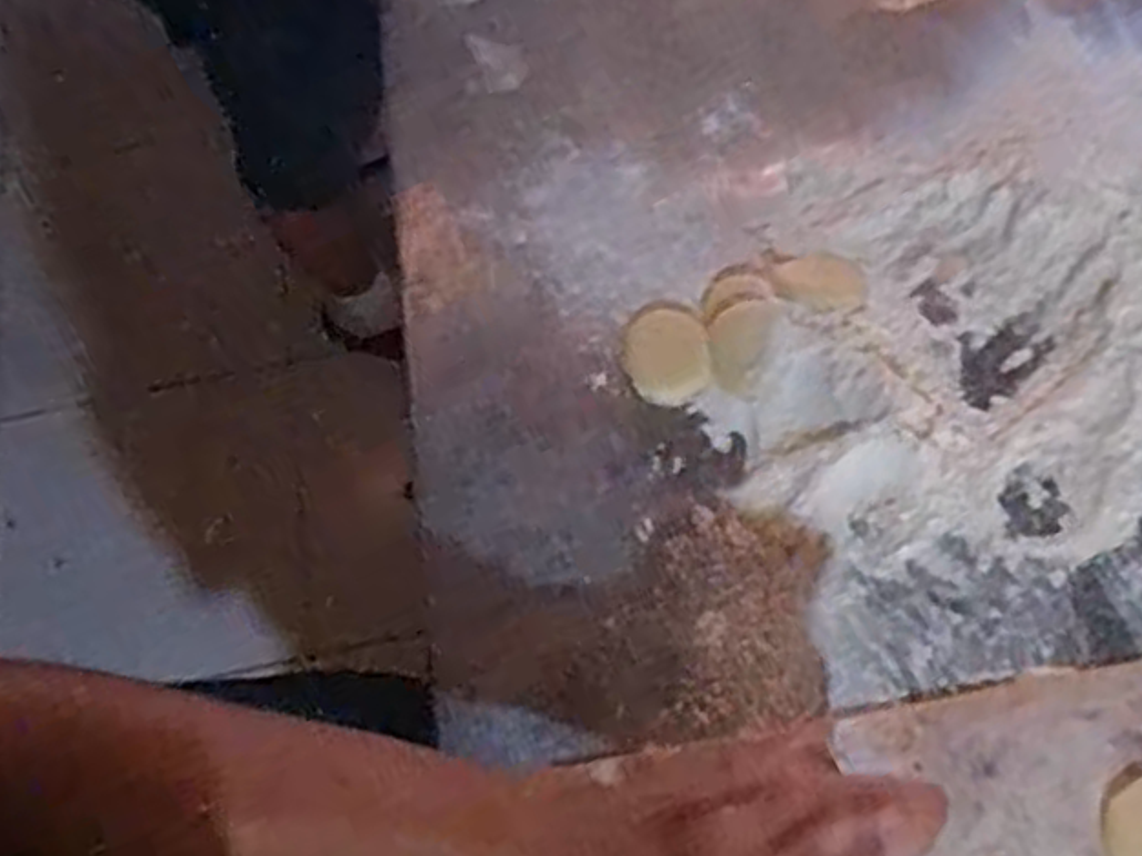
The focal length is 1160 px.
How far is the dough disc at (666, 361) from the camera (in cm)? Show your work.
Edges: (665, 303), (665, 407)
Physical size ~ 5.1 cm
Size in the image = 407 - 303 = 104 px
Depth = focal length * physical size / size in the image = 1160 * 5.1 / 104 = 56.9 cm
